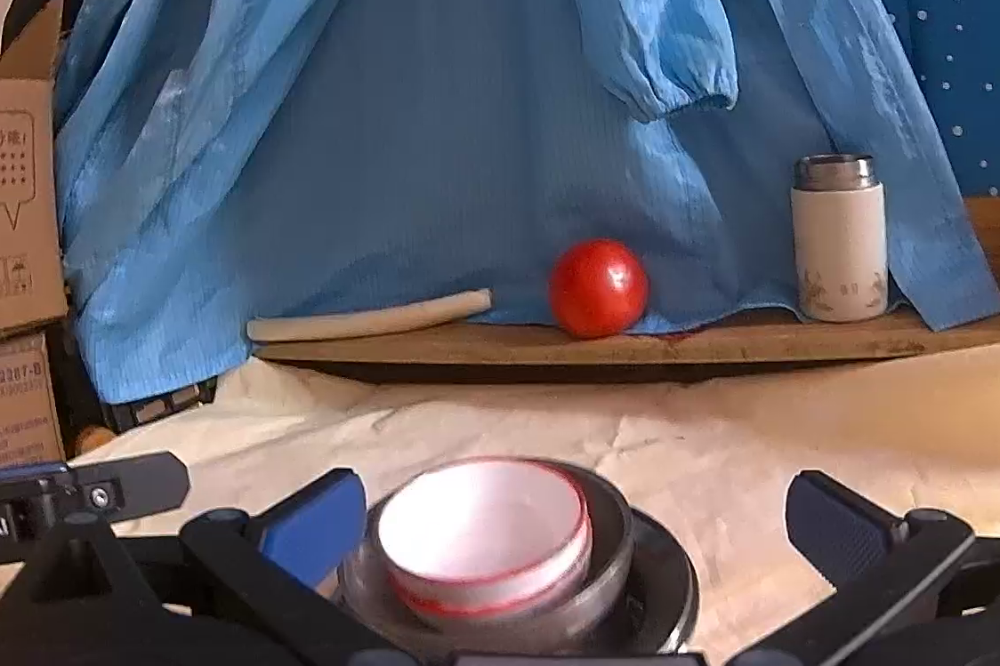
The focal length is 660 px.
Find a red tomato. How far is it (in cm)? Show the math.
Location: (599, 287)
Edge pixels: (548, 296), (648, 281)
Size in pixels = √((648 − 548)² + (296 − 281)²) = 101 px
True size ≈ 7.2 cm
Depth = focal length × true size ÷ size in pixels = 660 × 7.2 ÷ 101 = 47.0 cm
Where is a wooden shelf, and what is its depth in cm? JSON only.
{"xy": [745, 343], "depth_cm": 42.3}
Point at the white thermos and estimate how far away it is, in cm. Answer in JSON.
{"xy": [839, 241], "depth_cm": 40.7}
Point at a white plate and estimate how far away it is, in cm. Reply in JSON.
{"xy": [487, 532], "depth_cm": 25.9}
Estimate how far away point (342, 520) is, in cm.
11.3
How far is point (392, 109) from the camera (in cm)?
53.5
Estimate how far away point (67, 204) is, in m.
0.415
